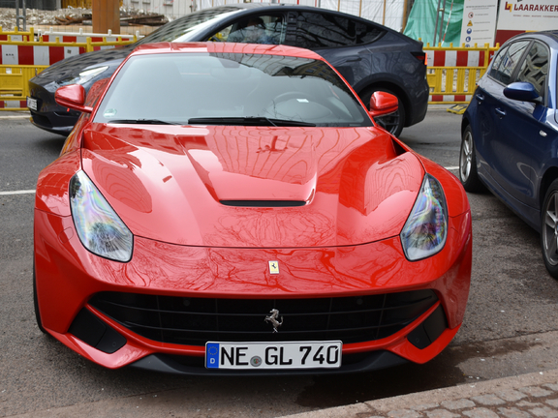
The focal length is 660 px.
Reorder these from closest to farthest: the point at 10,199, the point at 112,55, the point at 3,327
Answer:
the point at 3,327
the point at 10,199
the point at 112,55

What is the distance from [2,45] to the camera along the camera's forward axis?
422 inches

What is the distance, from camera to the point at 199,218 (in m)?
2.69

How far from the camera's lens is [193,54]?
4.19 metres

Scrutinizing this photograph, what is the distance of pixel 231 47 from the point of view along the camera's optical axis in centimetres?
438

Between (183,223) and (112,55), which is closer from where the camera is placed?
(183,223)

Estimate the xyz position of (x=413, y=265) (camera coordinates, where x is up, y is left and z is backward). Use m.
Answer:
(-0.22, -0.53, -2.63)

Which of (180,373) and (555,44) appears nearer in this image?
(180,373)

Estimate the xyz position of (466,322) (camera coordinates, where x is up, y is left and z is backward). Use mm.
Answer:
(-614, -1010, -3584)

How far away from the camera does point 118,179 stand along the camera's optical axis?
2.93 m

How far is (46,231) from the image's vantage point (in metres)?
2.71

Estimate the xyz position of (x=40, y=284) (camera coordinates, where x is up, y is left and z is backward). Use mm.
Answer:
(-313, 984, -2719)

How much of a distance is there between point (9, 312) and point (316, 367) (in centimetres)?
180

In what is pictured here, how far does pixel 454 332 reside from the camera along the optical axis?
2843 millimetres

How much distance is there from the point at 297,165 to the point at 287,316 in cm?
88

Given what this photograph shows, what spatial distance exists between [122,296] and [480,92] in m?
4.41

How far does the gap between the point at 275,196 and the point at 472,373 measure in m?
1.22

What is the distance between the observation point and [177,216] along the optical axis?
2697mm

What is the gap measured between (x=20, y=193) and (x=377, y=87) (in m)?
4.46

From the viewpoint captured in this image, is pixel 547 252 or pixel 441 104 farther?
pixel 441 104

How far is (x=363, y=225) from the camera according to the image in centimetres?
274

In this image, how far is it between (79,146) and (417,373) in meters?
1.98

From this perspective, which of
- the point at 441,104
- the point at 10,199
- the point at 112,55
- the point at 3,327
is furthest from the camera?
the point at 441,104
